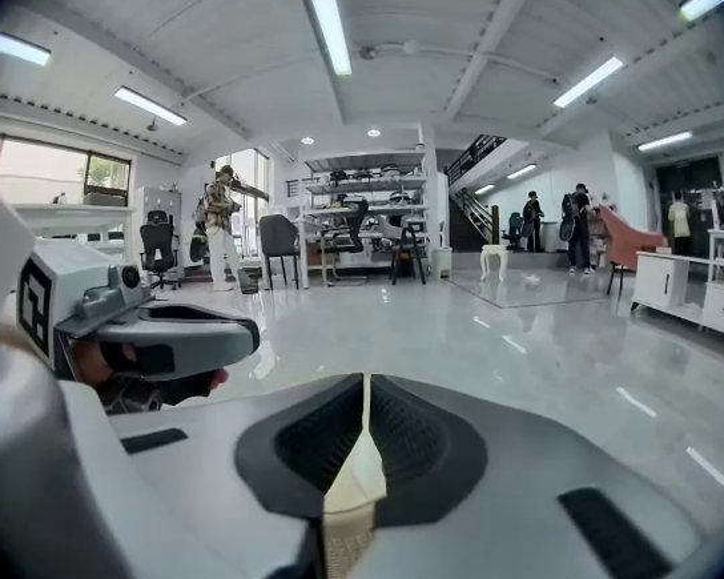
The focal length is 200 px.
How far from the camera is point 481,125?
273.8 centimetres

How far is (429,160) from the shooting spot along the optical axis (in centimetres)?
289.8

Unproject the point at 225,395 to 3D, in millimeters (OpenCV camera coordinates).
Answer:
(-441, 346, 544)

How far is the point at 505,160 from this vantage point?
380.2cm

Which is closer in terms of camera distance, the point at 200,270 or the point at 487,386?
the point at 487,386

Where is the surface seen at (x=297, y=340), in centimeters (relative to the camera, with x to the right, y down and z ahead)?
(-31.8, 25.0, 96.0)

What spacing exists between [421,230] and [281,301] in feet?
7.250

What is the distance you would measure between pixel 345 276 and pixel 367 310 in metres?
1.753

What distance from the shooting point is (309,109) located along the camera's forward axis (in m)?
2.675

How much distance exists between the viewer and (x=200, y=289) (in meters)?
2.526

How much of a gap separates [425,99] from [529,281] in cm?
322.6

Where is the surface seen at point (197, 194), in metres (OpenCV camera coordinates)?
(-4.123, -2.300, 3.936)

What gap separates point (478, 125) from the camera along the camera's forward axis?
2.745 metres

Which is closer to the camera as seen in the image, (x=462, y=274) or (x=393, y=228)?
(x=393, y=228)

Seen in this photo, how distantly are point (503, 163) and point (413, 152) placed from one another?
11.285 ft

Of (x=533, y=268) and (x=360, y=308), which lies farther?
(x=533, y=268)

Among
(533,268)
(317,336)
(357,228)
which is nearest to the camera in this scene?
(317,336)

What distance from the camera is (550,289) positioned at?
1.546 metres

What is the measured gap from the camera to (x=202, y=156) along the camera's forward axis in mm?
3258

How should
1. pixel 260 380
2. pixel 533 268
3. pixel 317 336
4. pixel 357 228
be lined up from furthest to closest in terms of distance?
pixel 533 268
pixel 357 228
pixel 317 336
pixel 260 380

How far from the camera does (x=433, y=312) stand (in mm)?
1269

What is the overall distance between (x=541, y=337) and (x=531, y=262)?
3606mm

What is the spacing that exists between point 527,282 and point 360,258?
2.344 m
